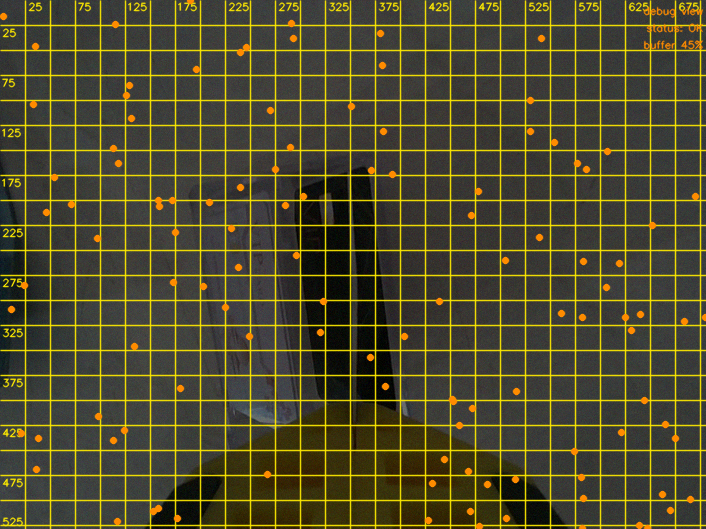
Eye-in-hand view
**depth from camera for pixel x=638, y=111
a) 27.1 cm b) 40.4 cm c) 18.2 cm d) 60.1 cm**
c

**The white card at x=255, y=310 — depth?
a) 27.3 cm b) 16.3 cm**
b

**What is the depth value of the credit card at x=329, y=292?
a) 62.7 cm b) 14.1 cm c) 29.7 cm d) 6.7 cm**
b

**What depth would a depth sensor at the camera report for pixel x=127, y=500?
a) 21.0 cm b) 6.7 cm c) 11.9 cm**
a

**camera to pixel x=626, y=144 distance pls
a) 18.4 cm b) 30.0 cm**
a

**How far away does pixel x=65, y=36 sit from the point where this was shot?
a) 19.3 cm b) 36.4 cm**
a

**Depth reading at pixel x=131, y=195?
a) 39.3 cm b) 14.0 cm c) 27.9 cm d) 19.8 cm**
d

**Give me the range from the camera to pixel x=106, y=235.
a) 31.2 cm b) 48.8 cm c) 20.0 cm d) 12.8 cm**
c

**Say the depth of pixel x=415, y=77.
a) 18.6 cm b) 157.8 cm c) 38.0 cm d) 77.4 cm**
a

